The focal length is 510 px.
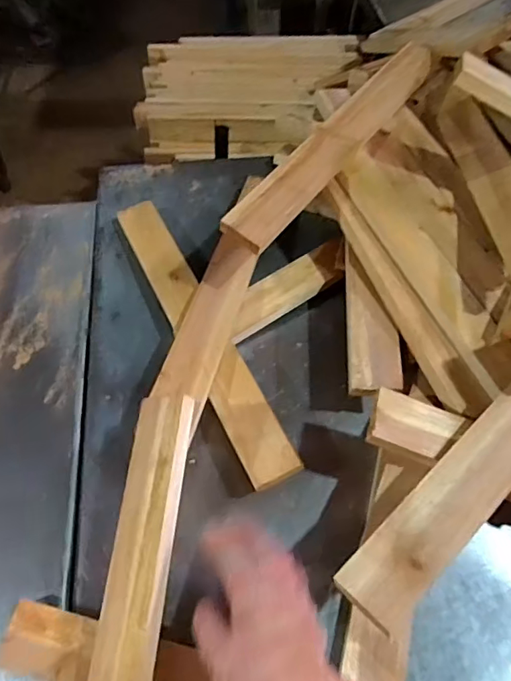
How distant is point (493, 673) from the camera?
0.508 meters

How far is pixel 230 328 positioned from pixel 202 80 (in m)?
0.870

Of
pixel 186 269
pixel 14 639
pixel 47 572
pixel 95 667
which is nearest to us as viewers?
pixel 95 667

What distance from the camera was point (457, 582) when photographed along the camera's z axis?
1.825ft

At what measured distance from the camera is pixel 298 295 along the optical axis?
0.728m

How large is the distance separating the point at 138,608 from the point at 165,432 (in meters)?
0.155

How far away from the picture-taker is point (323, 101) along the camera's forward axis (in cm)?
82.8

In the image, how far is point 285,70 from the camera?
132.7cm

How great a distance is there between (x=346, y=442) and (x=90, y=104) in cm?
246.7

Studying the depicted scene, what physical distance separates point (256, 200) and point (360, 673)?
522 mm

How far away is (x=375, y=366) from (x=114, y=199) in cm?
55.1

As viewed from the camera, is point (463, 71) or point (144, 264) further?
point (144, 264)

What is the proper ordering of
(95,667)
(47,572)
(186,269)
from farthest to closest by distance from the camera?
(186,269) → (47,572) → (95,667)

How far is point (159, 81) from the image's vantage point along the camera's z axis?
1.246m

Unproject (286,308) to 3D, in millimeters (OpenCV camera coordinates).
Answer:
(43, -45, 723)

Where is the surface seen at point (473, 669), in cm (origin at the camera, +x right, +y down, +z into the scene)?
(21.8, 33.0, 51.0)

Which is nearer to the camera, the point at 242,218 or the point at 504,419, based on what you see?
the point at 504,419

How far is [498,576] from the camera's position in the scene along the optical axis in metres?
0.557

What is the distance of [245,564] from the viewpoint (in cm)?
41.5

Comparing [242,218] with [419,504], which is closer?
[419,504]

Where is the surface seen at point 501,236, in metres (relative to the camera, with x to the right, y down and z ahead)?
(0.300, -0.126, 0.619)

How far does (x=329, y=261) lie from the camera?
751 mm

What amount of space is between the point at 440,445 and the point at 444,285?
0.728 ft
